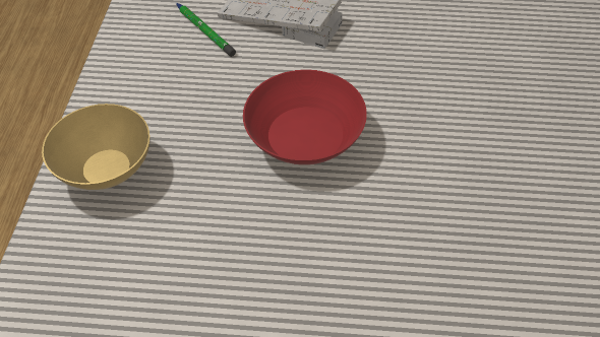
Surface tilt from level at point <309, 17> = 11 degrees
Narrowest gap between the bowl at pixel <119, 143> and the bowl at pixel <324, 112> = 9.6 centimetres
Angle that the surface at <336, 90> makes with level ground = 58 degrees
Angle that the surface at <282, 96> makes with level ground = 53 degrees
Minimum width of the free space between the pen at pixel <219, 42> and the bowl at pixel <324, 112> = 10.1 centimetres
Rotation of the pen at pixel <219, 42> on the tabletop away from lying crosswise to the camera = 51 degrees
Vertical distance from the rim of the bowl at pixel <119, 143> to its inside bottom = 4.1 centimetres
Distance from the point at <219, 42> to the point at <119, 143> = 18.9 centimetres
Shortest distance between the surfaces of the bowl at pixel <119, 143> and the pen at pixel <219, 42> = 16.1 centimetres
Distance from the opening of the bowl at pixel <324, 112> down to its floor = 3.5 centimetres
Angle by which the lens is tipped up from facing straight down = 39 degrees
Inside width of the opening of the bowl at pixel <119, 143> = 10.5 centimetres
